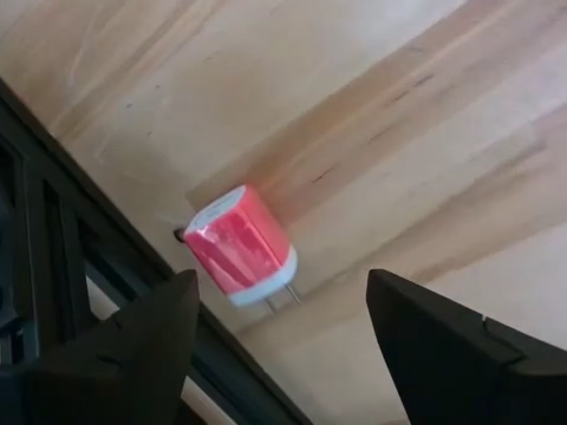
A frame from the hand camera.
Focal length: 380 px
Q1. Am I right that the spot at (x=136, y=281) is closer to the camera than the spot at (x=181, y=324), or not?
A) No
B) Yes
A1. A)

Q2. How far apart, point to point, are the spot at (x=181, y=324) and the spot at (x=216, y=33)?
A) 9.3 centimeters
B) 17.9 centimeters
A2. A)

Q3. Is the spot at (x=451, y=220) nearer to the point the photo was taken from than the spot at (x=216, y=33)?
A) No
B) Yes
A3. A)

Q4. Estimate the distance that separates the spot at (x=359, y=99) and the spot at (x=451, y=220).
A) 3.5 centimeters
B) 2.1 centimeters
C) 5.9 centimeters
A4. C)

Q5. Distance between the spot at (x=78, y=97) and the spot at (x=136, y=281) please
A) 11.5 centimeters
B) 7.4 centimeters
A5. B)

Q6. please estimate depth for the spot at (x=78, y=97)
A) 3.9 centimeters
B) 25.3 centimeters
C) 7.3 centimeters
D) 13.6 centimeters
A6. D)

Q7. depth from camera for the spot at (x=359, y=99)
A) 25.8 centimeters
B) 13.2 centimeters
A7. B)

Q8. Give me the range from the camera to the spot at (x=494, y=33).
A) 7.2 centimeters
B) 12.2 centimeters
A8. B)

